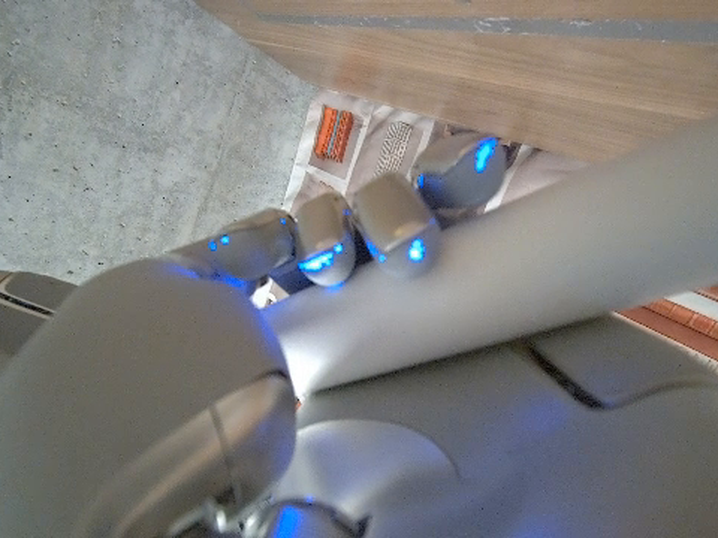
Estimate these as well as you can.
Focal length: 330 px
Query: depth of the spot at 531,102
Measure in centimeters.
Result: ~36.6 centimeters
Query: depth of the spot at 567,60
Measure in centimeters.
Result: ~27.1 centimeters
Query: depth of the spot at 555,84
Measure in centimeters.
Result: ~31.3 centimeters
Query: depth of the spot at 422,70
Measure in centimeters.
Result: ~43.4 centimeters
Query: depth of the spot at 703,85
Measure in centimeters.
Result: ~22.8 centimeters
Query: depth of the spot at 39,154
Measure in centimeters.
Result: ~62.0 centimeters
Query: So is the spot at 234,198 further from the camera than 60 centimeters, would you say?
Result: Yes
